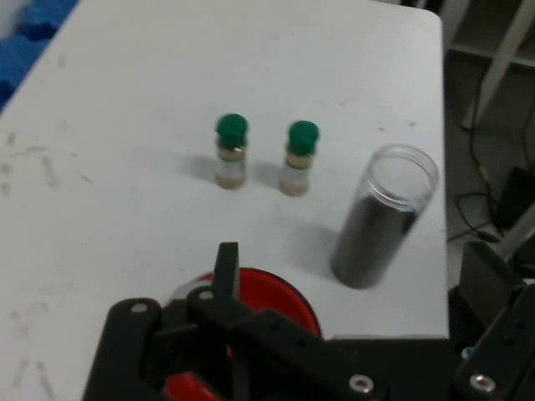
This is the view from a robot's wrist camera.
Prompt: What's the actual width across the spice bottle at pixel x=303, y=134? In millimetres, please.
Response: 31 millimetres wide.

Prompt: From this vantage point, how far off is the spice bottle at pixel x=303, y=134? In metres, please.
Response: 0.558 metres, roughly.

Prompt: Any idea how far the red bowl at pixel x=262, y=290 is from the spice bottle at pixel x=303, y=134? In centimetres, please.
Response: Somewhere around 17.8 centimetres.

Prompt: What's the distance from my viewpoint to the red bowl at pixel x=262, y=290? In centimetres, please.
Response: Estimated at 50.6 centimetres.

